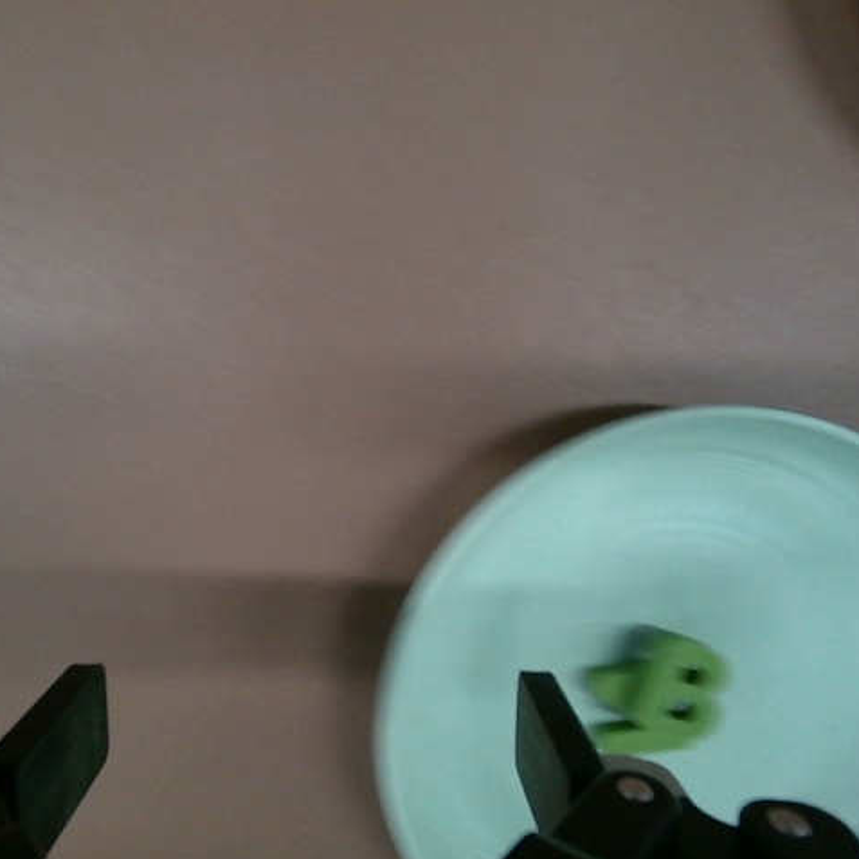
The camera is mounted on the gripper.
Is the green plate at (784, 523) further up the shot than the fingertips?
Yes.
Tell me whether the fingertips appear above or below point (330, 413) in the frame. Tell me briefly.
The fingertips appear below point (330, 413) in the frame.
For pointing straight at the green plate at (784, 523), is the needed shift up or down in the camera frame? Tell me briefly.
Move the hand up.
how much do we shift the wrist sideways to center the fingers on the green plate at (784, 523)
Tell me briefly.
Probably 147 millimetres right.
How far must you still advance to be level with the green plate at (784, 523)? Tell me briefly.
I'd say 61 millimetres.
